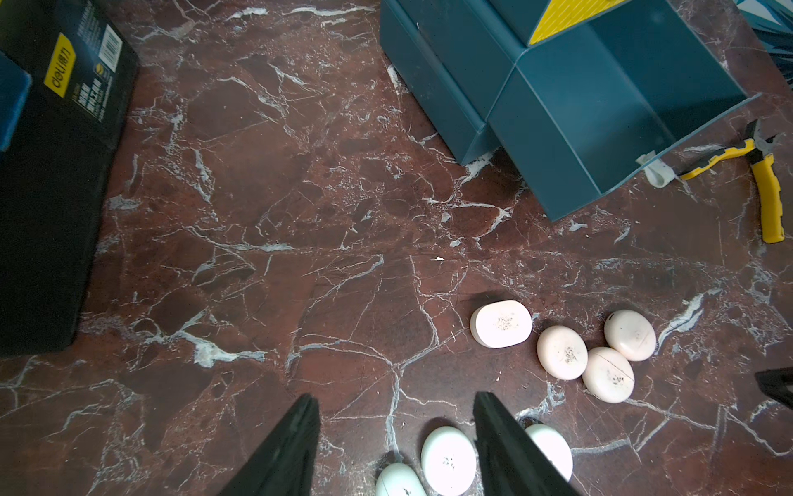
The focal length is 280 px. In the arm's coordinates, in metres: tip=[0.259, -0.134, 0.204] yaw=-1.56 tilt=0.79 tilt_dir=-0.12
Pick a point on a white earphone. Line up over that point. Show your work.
White earphone: pixel (448, 460)
Where the gripper would land: (370, 364)
Offset right in the image ≈ 0.069 m
Offset up in the image ≈ -0.074 m
Image right, in the arm's axes = (cos(yaw), sin(yaw)) = (cos(-1.56), sin(-1.56)) = (0.011, -1.000)
Image up, in the arm's axes = (-sin(yaw), cos(yaw)) = (1.000, 0.011)
Move = offset right * image right + offset up * image up = 0.069 * (0.011, -1.000) + (-0.074) * (1.000, 0.011) = (-0.073, -0.070) m
Target = tip + move = (0.259, -0.134) + (-0.073, -0.070) = (0.186, -0.204) m
Length of the move = sqrt((-0.073)^2 + (-0.070)^2) = 0.101 m
Lined up before the move (within 0.02 m)? 0.101 >= 0.02, so no
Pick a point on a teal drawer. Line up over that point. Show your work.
Teal drawer: pixel (622, 107)
Where the gripper would land: (370, 364)
Offset right in the image ≈ 0.259 m
Offset up in the image ≈ 0.241 m
Image right, in the arm's axes = (cos(yaw), sin(yaw)) = (cos(-1.56), sin(-1.56)) = (0.011, -1.000)
Image up, in the arm's axes = (-sin(yaw), cos(yaw)) = (1.000, 0.011)
Move = offset right * image right + offset up * image up = 0.259 * (0.011, -1.000) + 0.241 * (1.000, 0.011) = (0.244, -0.256) m
Target = tip + move = (0.259, -0.134) + (0.244, -0.256) = (0.503, -0.390) m
Length of the move = sqrt(0.244^2 + (-0.256)^2) = 0.354 m
Lined up before the move (within 0.02 m)? 0.354 >= 0.02, so no
